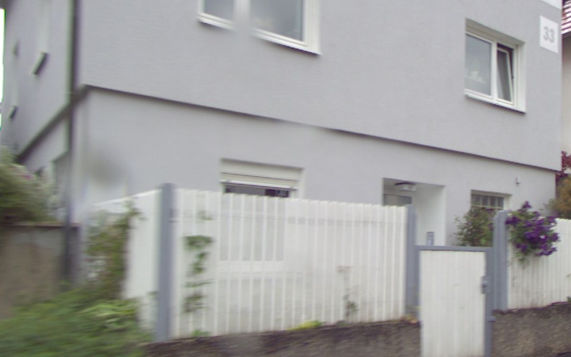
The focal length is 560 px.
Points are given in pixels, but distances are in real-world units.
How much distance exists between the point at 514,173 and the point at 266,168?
15.5 feet

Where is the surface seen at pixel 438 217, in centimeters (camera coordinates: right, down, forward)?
(236, 57, 851)

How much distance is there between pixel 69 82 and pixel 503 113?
6.50 m

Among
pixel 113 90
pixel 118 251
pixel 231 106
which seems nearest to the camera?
pixel 118 251

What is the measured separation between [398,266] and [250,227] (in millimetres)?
1510

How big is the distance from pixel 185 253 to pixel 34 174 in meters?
3.58

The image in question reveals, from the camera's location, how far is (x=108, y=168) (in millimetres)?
6042

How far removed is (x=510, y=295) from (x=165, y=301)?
3736mm

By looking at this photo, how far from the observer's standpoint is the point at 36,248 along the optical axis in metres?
5.99

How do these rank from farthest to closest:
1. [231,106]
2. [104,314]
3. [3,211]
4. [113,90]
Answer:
[231,106] > [113,90] > [3,211] > [104,314]

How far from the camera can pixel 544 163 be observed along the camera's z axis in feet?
31.6

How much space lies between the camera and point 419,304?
509 centimetres

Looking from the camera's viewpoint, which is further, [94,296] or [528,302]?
[528,302]

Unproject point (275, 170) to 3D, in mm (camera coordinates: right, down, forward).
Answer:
(-105, -88, 7112)

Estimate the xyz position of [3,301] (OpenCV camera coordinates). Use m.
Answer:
(-2.66, 1.14, 5.79)

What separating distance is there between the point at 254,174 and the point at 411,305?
106 inches

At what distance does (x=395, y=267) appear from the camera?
495 cm

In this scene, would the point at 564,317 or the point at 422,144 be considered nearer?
the point at 564,317

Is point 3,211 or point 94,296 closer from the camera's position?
point 94,296

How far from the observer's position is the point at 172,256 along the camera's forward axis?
3.96 meters

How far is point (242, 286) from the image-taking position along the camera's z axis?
4.22m

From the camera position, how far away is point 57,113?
7.37m

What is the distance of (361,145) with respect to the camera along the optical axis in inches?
302
